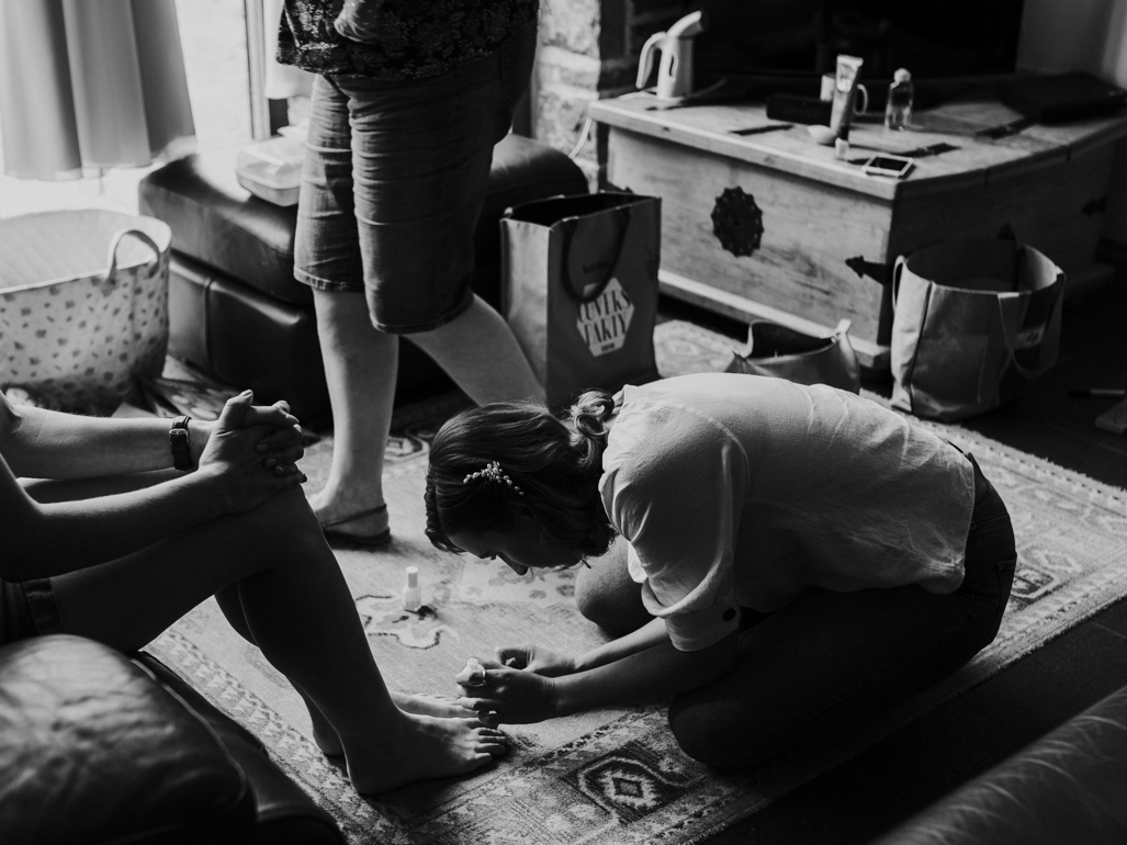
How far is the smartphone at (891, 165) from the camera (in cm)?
277.7
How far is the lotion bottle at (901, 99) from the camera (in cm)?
301.6
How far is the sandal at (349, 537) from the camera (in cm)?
233.6
